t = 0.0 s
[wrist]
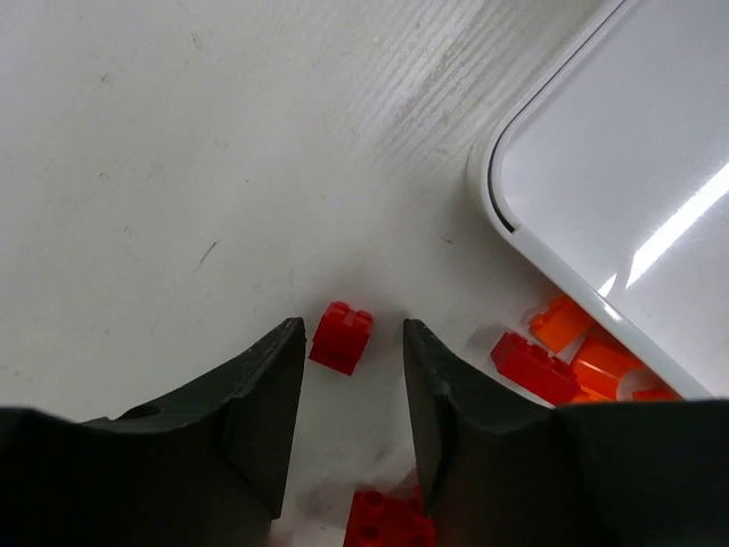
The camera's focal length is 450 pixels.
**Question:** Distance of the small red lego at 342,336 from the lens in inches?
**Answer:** 6 inches

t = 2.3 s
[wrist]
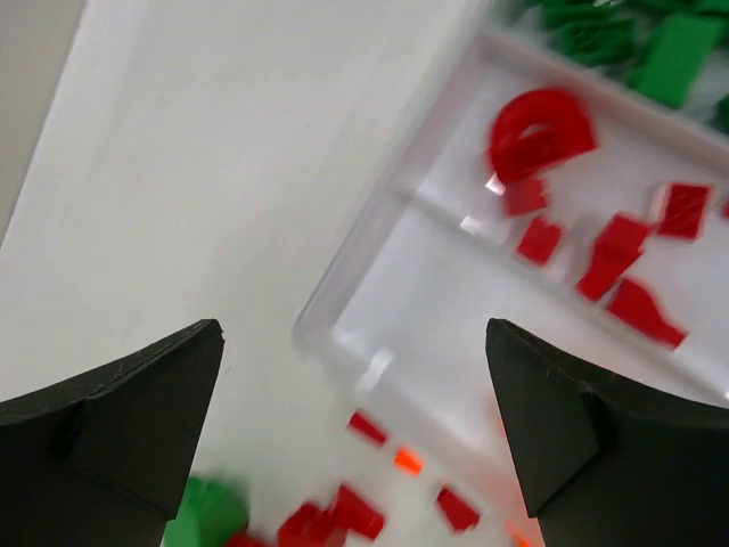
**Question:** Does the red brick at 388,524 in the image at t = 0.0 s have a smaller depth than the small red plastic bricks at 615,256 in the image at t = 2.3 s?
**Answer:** yes

